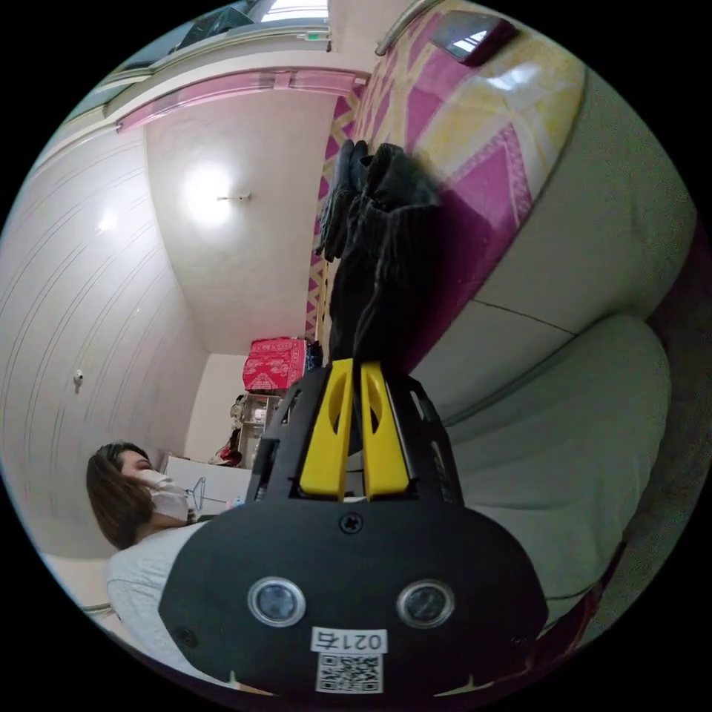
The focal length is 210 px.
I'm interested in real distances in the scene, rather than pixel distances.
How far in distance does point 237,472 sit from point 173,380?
1677 millimetres

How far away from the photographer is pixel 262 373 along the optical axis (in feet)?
10.184

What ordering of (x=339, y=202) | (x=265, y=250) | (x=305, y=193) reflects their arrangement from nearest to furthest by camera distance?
(x=339, y=202)
(x=305, y=193)
(x=265, y=250)

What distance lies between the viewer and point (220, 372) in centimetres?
333.8

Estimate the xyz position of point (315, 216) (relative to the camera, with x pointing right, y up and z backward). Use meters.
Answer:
(-0.408, 1.431, -1.741)

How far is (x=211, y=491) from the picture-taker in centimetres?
198.1

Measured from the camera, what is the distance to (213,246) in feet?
6.091

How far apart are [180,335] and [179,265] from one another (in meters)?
1.079

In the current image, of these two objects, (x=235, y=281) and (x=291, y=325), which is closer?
(x=235, y=281)

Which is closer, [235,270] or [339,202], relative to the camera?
[339,202]

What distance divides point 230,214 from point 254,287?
100.7 centimetres

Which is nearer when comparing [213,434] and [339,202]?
[339,202]

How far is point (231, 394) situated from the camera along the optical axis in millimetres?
3206

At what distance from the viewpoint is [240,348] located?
348.4 cm

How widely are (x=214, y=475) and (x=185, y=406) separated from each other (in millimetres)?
1384

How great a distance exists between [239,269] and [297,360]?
1585 mm

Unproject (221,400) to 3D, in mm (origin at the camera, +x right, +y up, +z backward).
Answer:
(-2332, -650, -3121)

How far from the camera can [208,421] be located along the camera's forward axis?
290.5 cm

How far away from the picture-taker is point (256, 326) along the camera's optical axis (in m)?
3.060

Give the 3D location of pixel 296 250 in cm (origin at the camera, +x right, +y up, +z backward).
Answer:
(-67.4, 123.6, -207.0)

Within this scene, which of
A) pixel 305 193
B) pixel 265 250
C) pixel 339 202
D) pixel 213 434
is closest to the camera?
pixel 339 202

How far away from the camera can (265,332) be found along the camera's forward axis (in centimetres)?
320.6

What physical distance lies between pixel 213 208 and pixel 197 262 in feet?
2.608
